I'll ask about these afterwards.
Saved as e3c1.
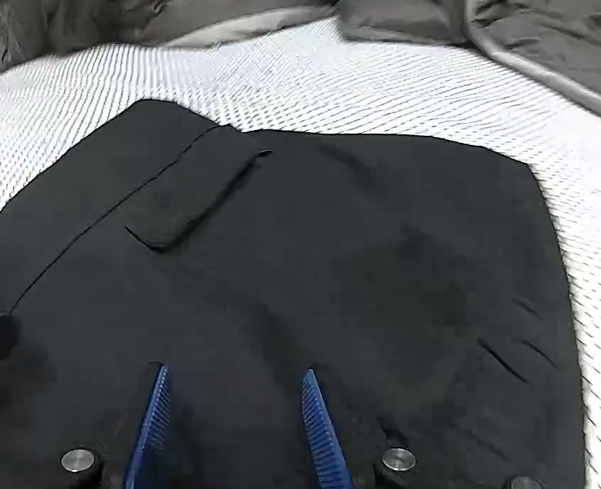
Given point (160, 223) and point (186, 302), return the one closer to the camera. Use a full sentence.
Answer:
In the comparison between point (160, 223) and point (186, 302), the closer to the camera is point (186, 302).
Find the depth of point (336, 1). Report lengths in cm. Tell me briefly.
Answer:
The camera sees point (336, 1) at a depth of 62.8 centimetres.
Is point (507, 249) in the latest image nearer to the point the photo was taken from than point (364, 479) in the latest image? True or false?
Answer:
False.
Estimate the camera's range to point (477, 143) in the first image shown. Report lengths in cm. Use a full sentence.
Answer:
Along the camera's viewing axis, point (477, 143) in the first image shown is 33.3 centimetres out.
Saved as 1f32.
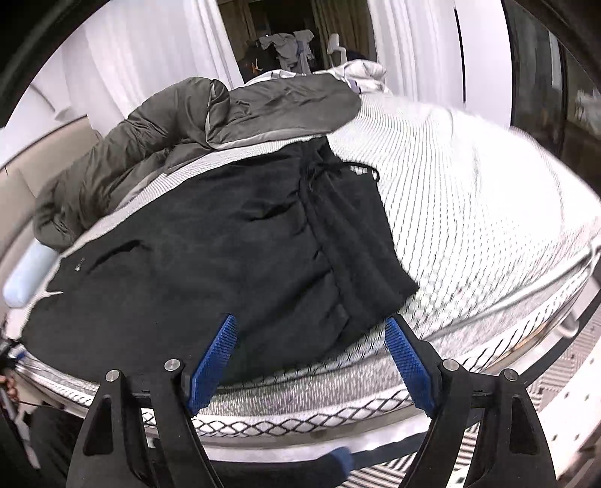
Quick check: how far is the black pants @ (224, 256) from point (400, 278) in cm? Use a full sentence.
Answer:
distance from the black pants @ (224, 256) to point (400, 278) is roughly 15.1 centimetres
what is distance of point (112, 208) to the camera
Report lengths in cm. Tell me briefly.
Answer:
The depth of point (112, 208) is 60.3 centimetres.
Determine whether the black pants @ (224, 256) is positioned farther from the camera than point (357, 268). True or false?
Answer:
True.
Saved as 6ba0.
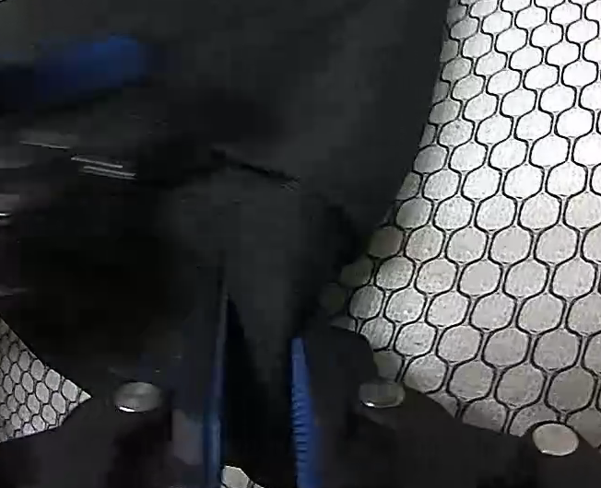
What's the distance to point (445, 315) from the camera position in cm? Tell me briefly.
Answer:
The z-distance from the camera to point (445, 315) is 13.5 centimetres.
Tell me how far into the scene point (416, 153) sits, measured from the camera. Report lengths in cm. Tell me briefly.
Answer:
The z-distance from the camera to point (416, 153) is 15.8 centimetres.
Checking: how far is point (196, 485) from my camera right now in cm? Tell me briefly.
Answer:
Measured from the camera, point (196, 485) is 7.1 centimetres away.
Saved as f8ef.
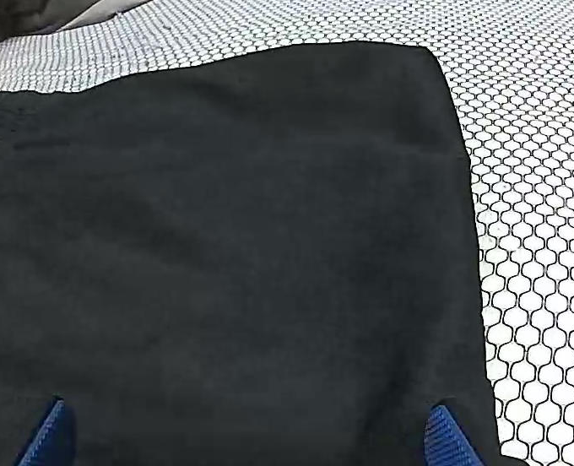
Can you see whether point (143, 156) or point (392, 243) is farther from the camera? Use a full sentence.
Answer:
As for point (143, 156) and point (392, 243), the farther away is point (143, 156).
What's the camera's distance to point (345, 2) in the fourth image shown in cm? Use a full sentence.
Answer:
The depth at point (345, 2) in the fourth image shown is 44.2 centimetres.
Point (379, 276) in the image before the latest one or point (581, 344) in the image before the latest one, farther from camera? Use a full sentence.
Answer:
When point (379, 276) in the image before the latest one and point (581, 344) in the image before the latest one are compared by camera distance, the farther is point (379, 276) in the image before the latest one.
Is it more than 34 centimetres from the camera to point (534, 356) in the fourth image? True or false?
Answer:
False.
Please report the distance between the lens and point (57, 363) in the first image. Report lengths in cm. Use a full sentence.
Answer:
The distance between the lens and point (57, 363) in the first image is 15.0 centimetres.
